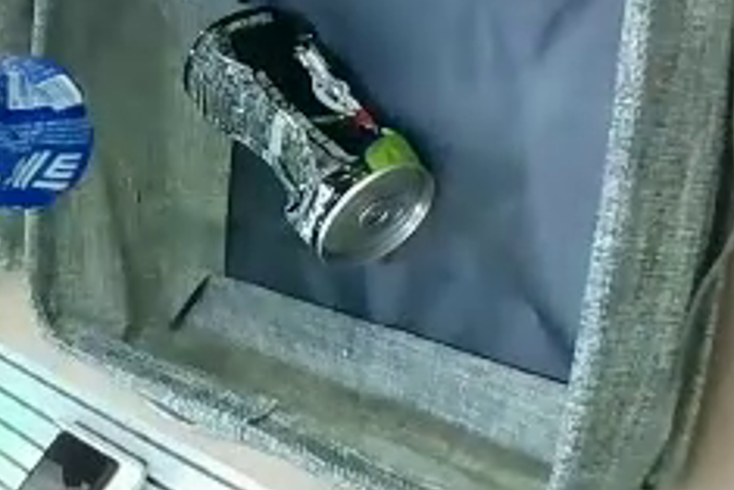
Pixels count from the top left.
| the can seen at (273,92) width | 4.4 centimeters. |
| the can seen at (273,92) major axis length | 11.5 centimeters. |
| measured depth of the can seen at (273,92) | 43.2 centimeters. |
